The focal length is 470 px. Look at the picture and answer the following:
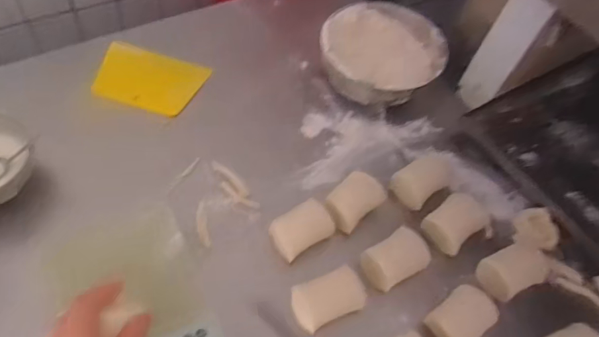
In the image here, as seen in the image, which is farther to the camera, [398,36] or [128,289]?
[398,36]

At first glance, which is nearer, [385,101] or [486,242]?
[486,242]

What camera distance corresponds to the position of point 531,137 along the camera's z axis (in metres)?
0.704

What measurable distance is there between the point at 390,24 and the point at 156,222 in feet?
1.563

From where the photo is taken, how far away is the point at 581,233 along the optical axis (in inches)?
24.65

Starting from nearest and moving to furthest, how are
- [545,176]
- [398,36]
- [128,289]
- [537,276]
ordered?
[128,289], [537,276], [545,176], [398,36]

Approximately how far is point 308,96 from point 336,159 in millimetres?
130

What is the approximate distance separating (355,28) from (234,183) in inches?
12.48

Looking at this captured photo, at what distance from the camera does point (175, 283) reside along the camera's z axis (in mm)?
497

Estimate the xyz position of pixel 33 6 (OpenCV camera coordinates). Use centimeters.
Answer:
(-57.3, -34.9, 97.0)

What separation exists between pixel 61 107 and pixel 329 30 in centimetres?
40.3

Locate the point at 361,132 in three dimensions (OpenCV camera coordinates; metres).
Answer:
(0.087, -0.052, 0.689)

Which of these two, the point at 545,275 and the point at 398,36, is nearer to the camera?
the point at 545,275

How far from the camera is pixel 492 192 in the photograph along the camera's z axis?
67.2cm

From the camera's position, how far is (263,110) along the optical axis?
2.344 feet

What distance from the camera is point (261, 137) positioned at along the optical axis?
70.0 centimetres

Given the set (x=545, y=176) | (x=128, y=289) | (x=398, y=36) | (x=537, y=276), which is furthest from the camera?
(x=398, y=36)

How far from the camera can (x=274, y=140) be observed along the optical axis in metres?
0.696

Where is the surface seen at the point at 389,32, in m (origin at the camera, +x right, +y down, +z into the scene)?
(0.136, -0.210, 0.753)

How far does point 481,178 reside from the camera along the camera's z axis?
2.225ft

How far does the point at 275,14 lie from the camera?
805 mm

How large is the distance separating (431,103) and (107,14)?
2.433 ft

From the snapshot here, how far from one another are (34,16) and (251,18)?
531 mm
